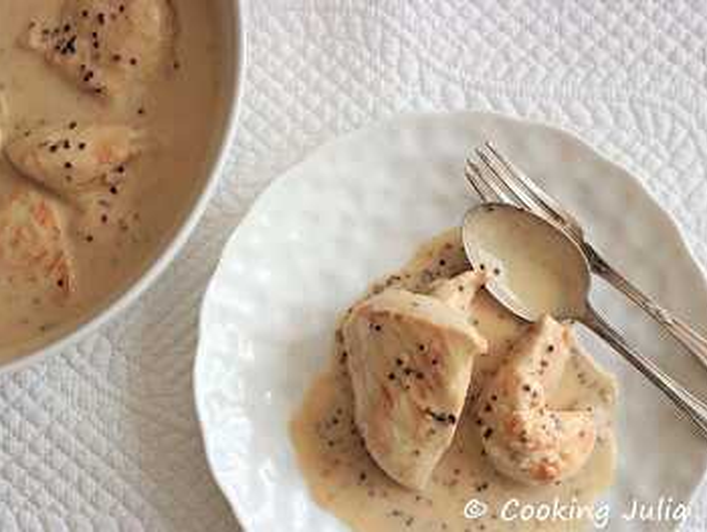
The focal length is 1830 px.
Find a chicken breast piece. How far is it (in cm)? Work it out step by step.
Position in the image: (409, 379)
Opposite edges: (407, 486), (411, 292)
Apparent size = sqrt((411 - 407)^2 + (486 - 292)^2) = 194 px
True size: about 8.7 cm
Depth = focal length * true size / apparent size = 1830 * 8.7 / 194 = 82.1 cm
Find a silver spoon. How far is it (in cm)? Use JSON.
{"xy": [564, 294], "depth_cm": 85.5}
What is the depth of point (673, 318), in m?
0.85
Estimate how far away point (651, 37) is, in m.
0.90
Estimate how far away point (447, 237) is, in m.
0.87
